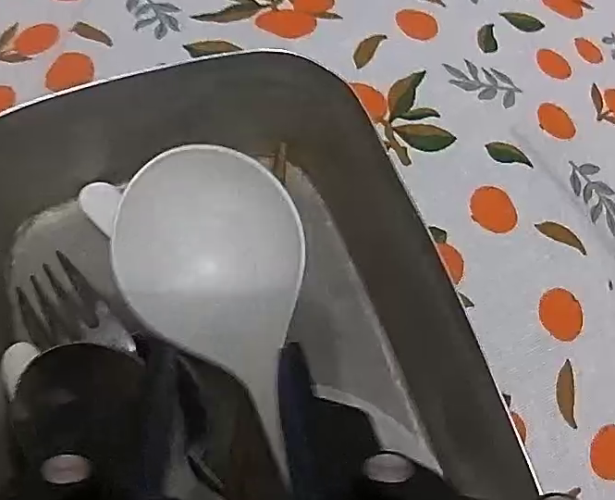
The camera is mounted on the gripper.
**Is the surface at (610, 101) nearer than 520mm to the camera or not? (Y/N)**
Y

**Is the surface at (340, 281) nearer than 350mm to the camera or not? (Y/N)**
Y

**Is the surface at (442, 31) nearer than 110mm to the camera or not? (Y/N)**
N

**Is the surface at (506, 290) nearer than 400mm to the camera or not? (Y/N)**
Y

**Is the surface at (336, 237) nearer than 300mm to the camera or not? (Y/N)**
Y

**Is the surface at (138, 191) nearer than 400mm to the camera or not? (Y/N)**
Y

